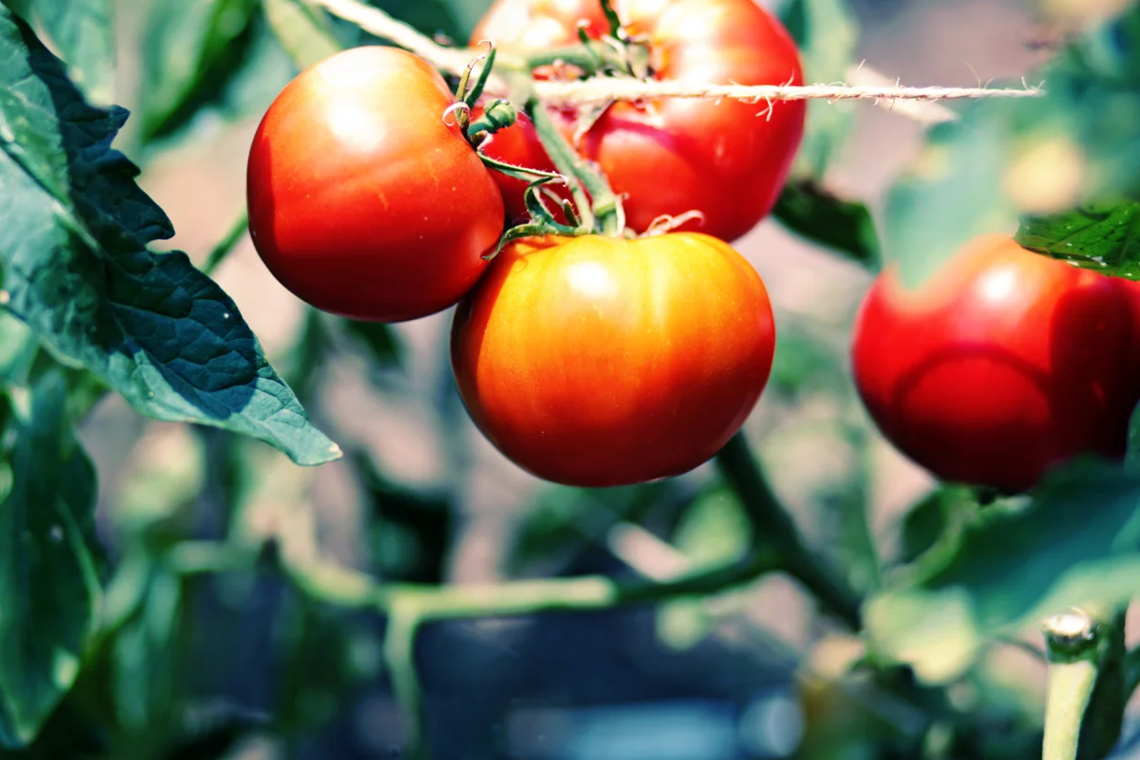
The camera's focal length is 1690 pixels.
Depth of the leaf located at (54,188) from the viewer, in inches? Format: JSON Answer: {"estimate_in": 13.3}
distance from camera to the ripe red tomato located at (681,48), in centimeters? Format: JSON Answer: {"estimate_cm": 38.1}
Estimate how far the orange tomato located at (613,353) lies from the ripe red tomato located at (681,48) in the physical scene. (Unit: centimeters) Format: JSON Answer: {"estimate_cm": 8.4}
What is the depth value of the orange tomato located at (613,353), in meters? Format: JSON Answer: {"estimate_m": 0.334}
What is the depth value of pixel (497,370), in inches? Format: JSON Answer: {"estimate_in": 13.6}
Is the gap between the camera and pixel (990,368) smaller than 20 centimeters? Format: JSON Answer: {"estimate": false}
